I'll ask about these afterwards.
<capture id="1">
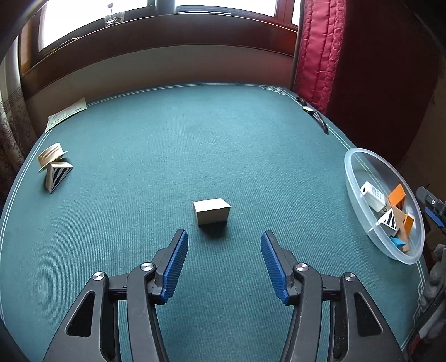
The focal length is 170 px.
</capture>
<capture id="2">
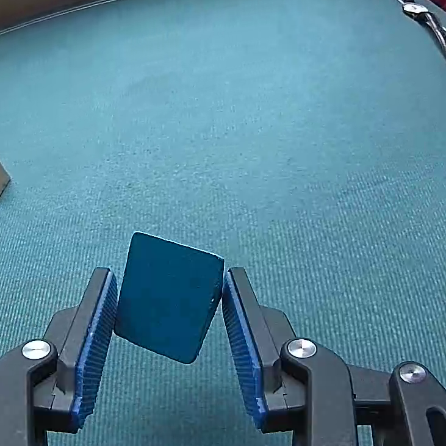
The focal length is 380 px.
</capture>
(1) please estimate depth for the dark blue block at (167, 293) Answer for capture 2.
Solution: around 10.8 cm
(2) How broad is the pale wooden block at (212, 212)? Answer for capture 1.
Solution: around 3.1 cm
